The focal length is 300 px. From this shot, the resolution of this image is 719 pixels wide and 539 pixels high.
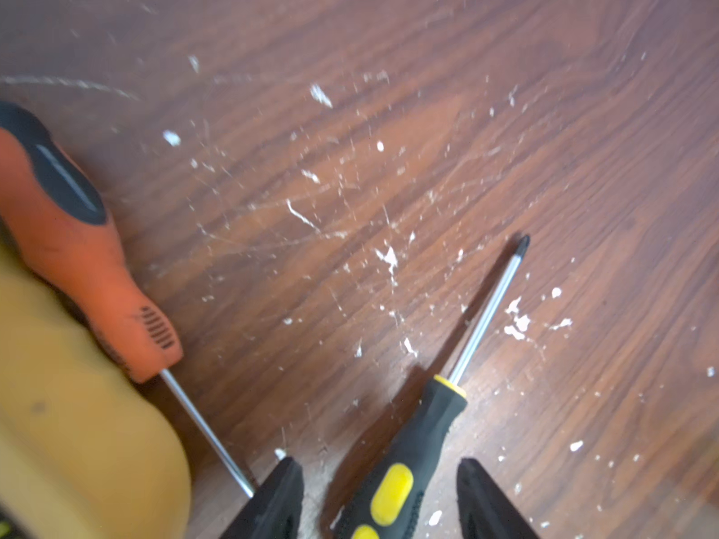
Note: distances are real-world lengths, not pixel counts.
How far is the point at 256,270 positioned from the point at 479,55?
136mm

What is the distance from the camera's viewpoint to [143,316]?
9.6cm

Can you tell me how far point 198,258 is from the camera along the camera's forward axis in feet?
0.376

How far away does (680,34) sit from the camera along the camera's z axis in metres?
0.172

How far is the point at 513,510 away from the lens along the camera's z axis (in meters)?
0.065

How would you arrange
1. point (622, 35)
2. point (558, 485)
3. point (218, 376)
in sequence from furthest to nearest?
point (622, 35) → point (558, 485) → point (218, 376)

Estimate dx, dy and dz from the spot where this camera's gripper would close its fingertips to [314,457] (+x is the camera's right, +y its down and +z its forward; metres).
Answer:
(-0.023, 0.013, 0.025)

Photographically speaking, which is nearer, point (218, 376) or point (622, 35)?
point (218, 376)

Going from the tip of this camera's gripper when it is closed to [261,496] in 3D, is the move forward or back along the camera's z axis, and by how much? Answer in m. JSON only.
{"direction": "back", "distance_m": 0.018}

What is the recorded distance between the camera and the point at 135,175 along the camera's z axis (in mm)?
113

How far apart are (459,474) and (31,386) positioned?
0.338 ft

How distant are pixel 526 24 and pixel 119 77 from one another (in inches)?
6.94

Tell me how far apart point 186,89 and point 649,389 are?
10.01 inches

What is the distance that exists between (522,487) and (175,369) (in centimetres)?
15.9

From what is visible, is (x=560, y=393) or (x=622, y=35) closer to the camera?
(x=560, y=393)

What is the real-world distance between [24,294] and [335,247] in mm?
89

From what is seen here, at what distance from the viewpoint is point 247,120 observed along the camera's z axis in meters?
0.122

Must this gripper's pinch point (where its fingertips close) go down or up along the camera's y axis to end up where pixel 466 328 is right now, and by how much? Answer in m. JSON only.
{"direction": "up", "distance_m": 0.031}

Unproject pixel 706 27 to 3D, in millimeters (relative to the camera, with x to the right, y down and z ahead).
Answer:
(203, -133, 176)

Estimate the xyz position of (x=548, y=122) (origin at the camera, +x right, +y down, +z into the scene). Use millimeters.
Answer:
(95, -68, 150)

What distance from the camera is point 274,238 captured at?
0.121 m

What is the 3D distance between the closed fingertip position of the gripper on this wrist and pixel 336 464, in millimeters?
34

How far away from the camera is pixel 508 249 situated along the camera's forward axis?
141 mm

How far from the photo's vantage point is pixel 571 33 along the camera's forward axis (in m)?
0.157

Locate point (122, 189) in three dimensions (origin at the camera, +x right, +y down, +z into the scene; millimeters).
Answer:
(-82, -25, 112)

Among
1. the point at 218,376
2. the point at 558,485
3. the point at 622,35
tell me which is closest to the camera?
the point at 218,376

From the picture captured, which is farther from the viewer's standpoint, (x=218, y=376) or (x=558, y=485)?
(x=558, y=485)
